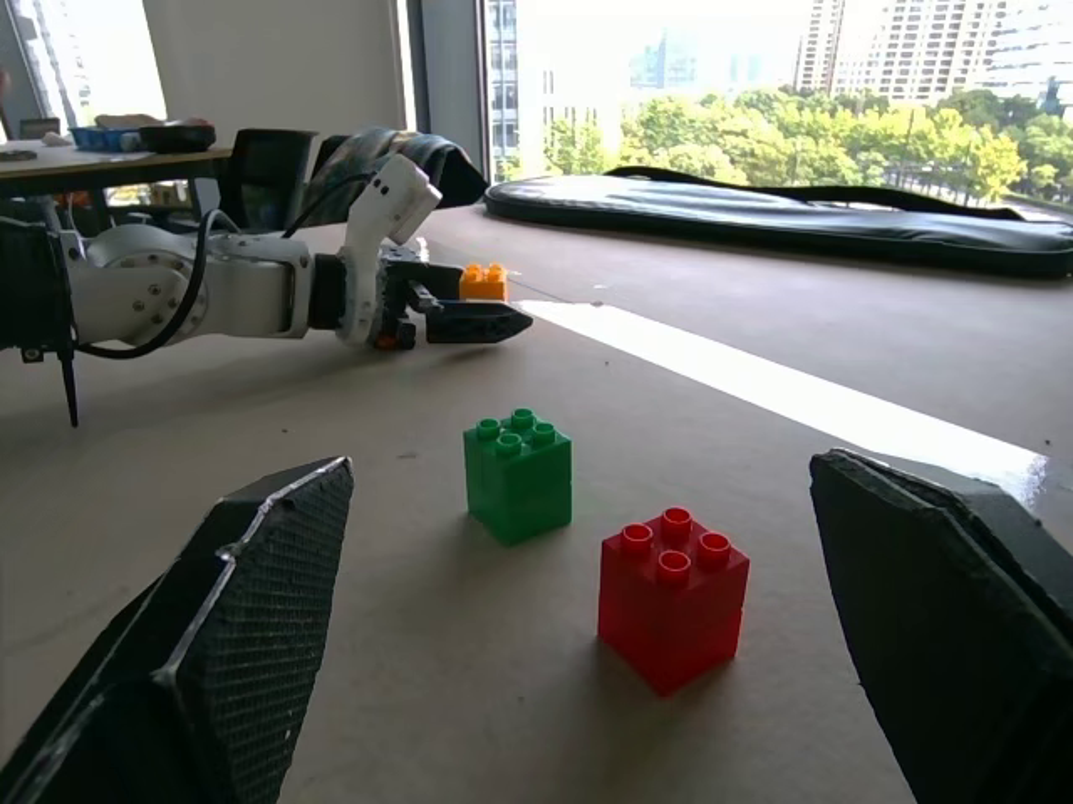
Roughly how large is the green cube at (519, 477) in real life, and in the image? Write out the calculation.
Actual size ≈ 4.9 cm
Opposite edges: (515, 411), (523, 540)
Apparent size = √((523 - 515)² + (540 - 411)²) = 129 px
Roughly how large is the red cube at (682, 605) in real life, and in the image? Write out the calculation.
Actual size ≈ 5.1 cm
Opposite edges: (610, 537), (734, 655)
Apparent size = √((734 - 610)² + (655 - 537)²) = 171 px
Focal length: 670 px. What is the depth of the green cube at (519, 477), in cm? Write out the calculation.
Depth = focal length · actual size / apparent size = 670 · 4.9 / 129 = 25.4 cm
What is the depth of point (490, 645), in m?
0.208
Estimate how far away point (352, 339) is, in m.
0.410
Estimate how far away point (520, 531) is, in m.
0.254
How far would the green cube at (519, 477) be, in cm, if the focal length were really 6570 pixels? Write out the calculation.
Depth = focal length · actual size / apparent size = 6570 · 4.9 / 129 = 249.6 cm
